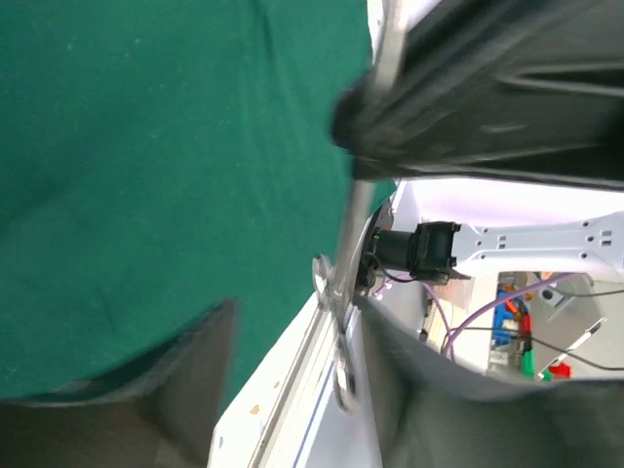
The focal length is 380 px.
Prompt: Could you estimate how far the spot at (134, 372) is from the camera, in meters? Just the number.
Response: 0.077

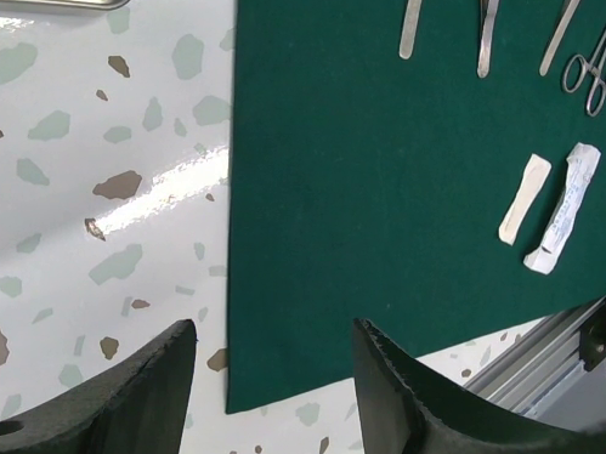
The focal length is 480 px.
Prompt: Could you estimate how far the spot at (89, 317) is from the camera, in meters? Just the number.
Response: 0.217

